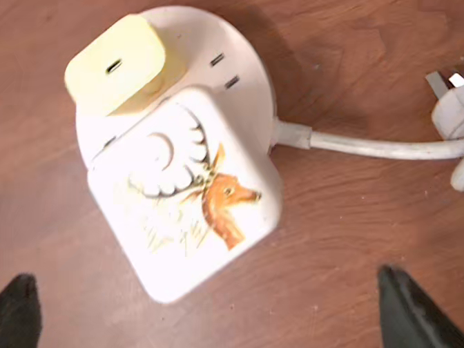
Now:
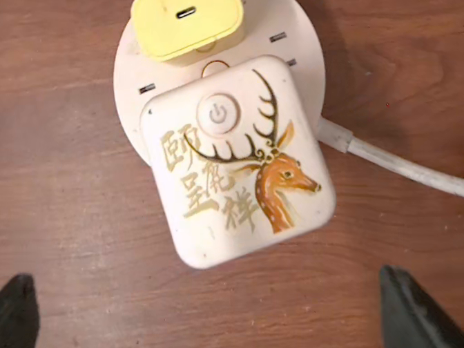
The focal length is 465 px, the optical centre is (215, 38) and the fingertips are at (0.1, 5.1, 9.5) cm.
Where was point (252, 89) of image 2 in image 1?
[179, 122]
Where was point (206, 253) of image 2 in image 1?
[172, 285]
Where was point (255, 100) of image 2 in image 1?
[185, 131]
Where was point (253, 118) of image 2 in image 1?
[185, 148]
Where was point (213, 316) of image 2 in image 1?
[230, 340]
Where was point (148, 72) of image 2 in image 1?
[106, 128]
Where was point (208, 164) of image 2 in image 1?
[156, 203]
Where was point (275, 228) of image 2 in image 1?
[229, 244]
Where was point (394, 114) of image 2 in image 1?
[350, 97]
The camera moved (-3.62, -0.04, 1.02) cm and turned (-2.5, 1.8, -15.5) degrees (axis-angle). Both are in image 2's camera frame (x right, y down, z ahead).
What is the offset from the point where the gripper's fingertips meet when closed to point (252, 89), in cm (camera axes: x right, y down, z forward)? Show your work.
Same point in image 1: (179, 122)
Lens distortion: small
Corrected for the turn = (179, 122) rotated by (2.5, -1.8, 15.5) degrees = (146, 87)
Parallax in x = 146 − 252 = -106 px
Pixels from centre = 146 − 215 = -69 px
Depth = (focal length × move right − pixels from centre × move ahead) ÷ parallax = (465 × (-3.62) − (-69) × 1.02) ÷ (-106) = (-1683.3 − (-70.38)) ÷ (-106) = -1612.92 ÷ (-106) = 15.2 cm
Right of the camera = (x − centre x) × depth ÷ focal length = (252 − 215) × 15.2 ÷ 465 = 1.2 cm
Down from the camera = (y − centre y) × depth ÷ focal length = (89 − 38) × 15.2 ÷ 465 = 1.7 cm
Offset = (right, down, depth) − fingertips = (1.2, 1.7, 15.2) − (0.1, 5.1, 9.5) = (1.1, -3.4, 5.7) cm
Is that point where the fingertips would close? no
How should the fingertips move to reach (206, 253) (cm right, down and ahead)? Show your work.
Same point in image 1: (172, 285)
Lens distortion: small
Corrected for the turn = (172, 285) rotated by (2.5, -1.8, 15.5) degrees = (98, 239)
Parallax in x = 98 − 206 = -108 px
Pixels from centre = 98 − 215 = -117 px
Depth = (focal length × move right − pixels from centre × move ahead) ÷ parallax = (465 × (-3.62) − (-117) × 1.02) ÷ (-108) = (-1683.3 − (-119.34)) ÷ (-108) = -1563.96 ÷ (-108) = 14.5 cm
Right of the camera ≈ -0.3 cm
Down from the camera ≈ 6.2 cm
Offset = (right, down, depth) − fingertips = (-0.3, 6.2, 14.5) − (0.1, 5.1, 9.5) = (-0.4, 1.1, 5.0) cm
Is that point where the fingertips would close? no
